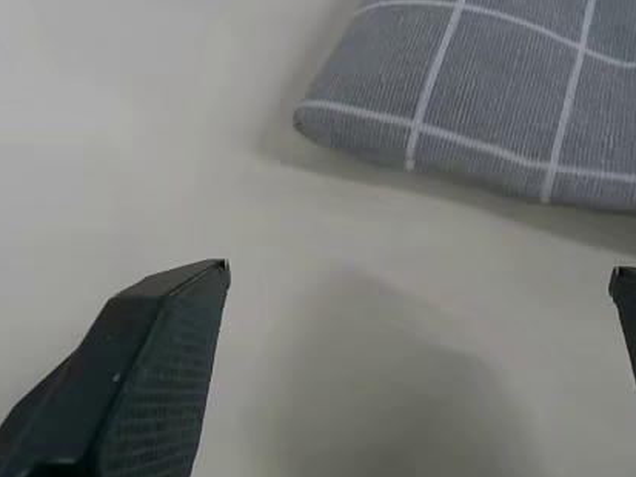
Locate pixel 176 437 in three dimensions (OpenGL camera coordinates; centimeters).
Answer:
(-1.8, -2.5, -7.7)

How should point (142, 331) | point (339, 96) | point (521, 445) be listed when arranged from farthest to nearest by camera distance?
point (339, 96)
point (521, 445)
point (142, 331)

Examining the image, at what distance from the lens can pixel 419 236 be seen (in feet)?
0.487

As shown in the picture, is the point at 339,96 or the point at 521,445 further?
the point at 339,96

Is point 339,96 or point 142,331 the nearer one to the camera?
point 142,331

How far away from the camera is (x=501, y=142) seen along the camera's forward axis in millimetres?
139

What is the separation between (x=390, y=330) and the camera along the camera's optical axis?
0.420ft

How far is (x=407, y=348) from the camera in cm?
12.5

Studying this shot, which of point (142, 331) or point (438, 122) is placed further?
point (438, 122)

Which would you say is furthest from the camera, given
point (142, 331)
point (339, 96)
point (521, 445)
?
point (339, 96)

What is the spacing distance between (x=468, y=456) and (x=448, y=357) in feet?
0.070

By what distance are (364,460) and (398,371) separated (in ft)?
0.065

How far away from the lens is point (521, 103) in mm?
143

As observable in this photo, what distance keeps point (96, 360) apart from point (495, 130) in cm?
10.5

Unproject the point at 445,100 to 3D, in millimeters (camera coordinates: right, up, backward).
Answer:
(30, 33, -143)

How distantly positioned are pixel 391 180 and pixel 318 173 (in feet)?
0.064

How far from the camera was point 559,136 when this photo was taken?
0.139 meters

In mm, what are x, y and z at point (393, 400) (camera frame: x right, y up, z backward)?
(15, -31, -116)

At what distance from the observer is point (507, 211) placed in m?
0.149

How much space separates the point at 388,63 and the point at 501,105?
3.0 cm

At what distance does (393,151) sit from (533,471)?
0.076 meters

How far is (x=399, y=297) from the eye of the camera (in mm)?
135

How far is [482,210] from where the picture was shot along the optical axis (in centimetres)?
15.0
